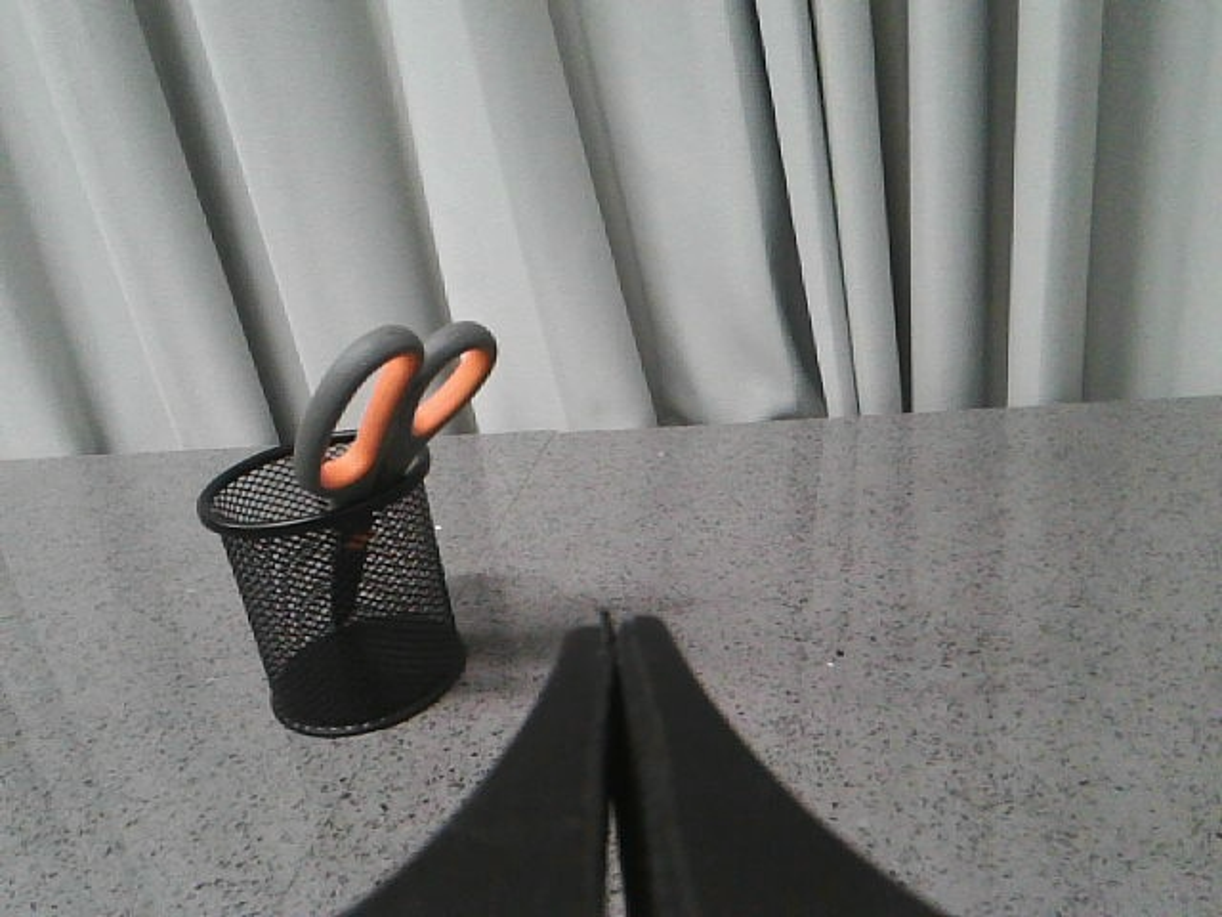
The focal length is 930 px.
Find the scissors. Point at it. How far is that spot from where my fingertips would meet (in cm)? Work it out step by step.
Where the fingertips would meet: at (623, 692), depth ≈ 11.7 cm
Scissors: at (405, 415), depth ≈ 32.1 cm
Ahead = object depth − fingertip depth = 32.1 − 11.7 = 20.4 cm
Right of the fingertips ≈ -7.4 cm
Down from the fingertips ≈ -4.0 cm
Distance = √(ahead² + right² + down²) = √(20.4² + (-7.4)² + (-4.0)²) = 22.1 cm
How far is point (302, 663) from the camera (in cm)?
36.3
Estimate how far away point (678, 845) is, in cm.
6.8
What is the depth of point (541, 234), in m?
0.59
